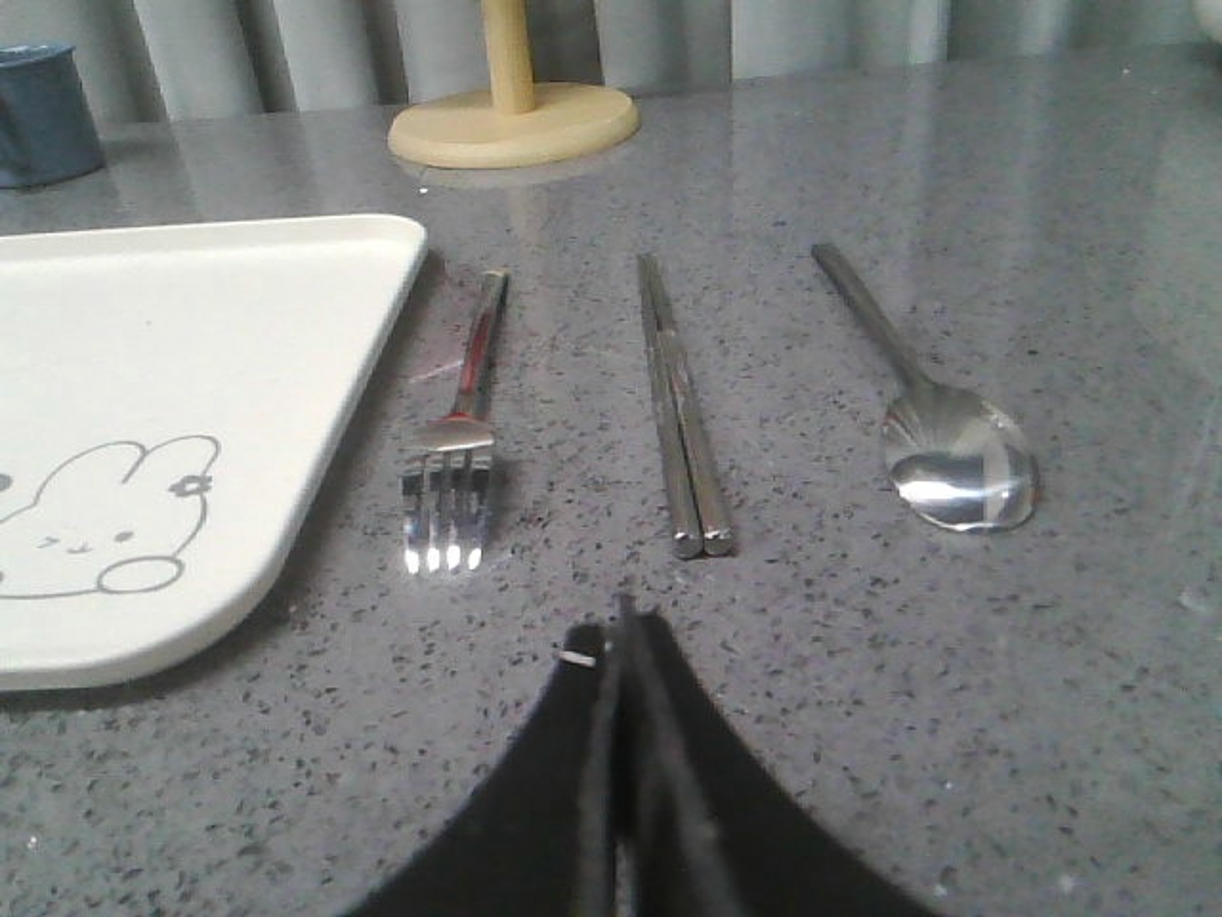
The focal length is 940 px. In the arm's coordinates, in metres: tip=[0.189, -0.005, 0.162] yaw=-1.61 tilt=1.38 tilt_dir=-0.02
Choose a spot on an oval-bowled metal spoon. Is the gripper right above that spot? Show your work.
Oval-bowled metal spoon: pixel (940, 425)
Spot straight below the gripper: below the picture
Gap right in the picture: about 0.083 m
Gap up in the picture: about 0.139 m
Picture right, in the arm's axes = (cos(yaw), sin(yaw)) = (cos(-1.61), sin(-1.61)) = (-0.039, -0.999)
Picture up, in the arm's axes = (-sin(yaw), cos(yaw)) = (0.999, -0.039)
Move = gap right * picture right + gap up * picture up = 0.083 * (-0.039, -0.999) + 0.139 * (0.999, -0.039) = (0.136, -0.088) m
Target = tip + move = (0.189, -0.005) + (0.136, -0.088) = (0.325, -0.093) m
Distance to move = sqrt(0.136^2 + (-0.088)^2) = 0.162 m
Lined up (within 0.02 m)? 0.162 >= 0.02, so no
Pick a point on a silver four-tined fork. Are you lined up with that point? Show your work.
Silver four-tined fork: pixel (455, 449)
Spot straight below the gripper: below the picture
Gap right in the picture: about -0.048 m
Gap up in the picture: about 0.128 m
Picture right, in the arm's axes = (cos(yaw), sin(yaw)) = (cos(-1.61), sin(-1.61)) = (-0.039, -0.999)
Picture up, in the arm's axes = (-sin(yaw), cos(yaw)) = (0.999, -0.039)
Move = gap right * picture right + gap up * picture up = -0.048 * (-0.039, -0.999) + 0.128 * (0.999, -0.039) = (0.130, 0.043) m
Target = tip + move = (0.189, -0.005) + (0.130, 0.043) = (0.319, 0.038) m
Distance to move = sqrt(0.130^2 + 0.043^2) = 0.137 m
Lined up (within 0.02 m)? 0.137 >= 0.02, so no
